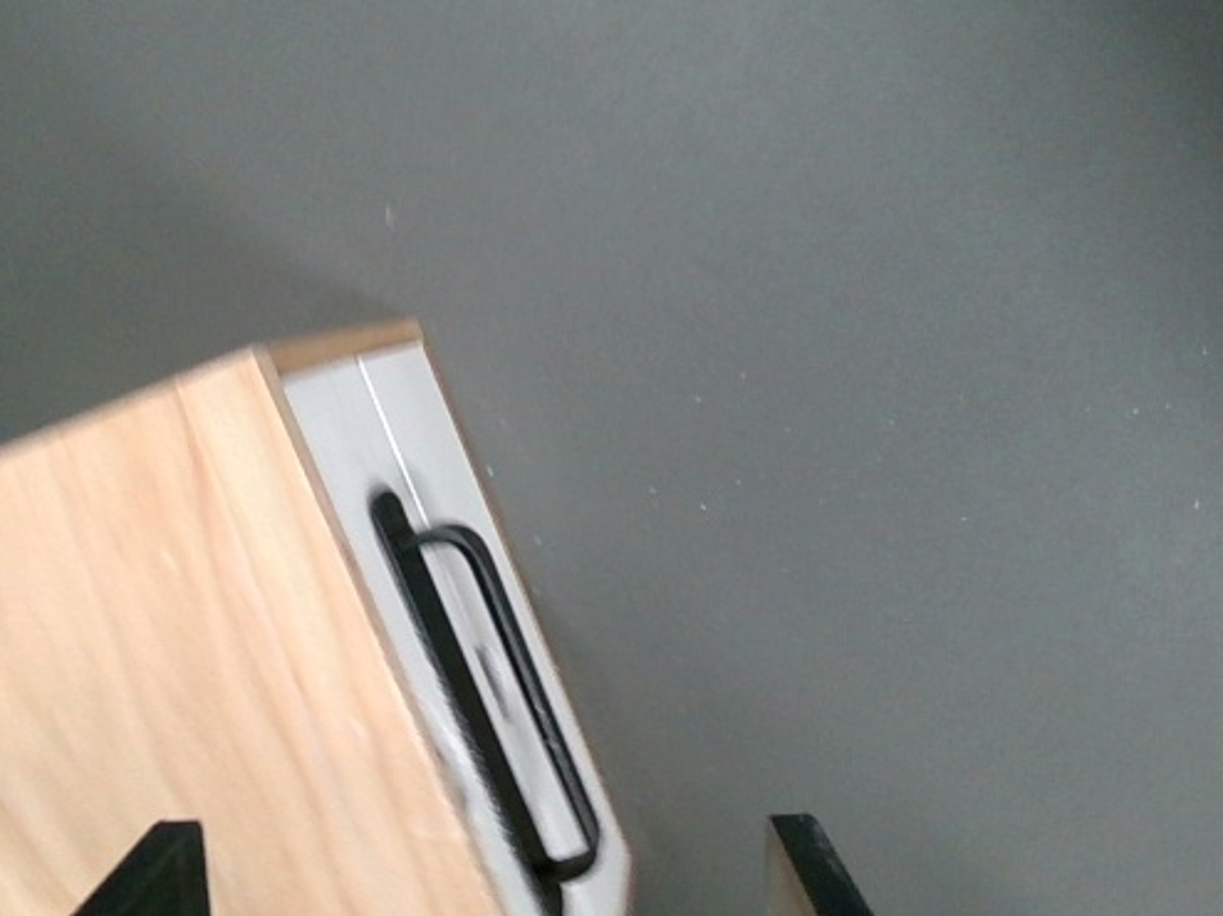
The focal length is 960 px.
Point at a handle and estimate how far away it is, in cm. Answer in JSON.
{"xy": [550, 872], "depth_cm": 42.1}
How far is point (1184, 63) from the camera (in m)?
0.445
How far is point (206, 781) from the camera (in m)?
0.370
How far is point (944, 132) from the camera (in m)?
0.466
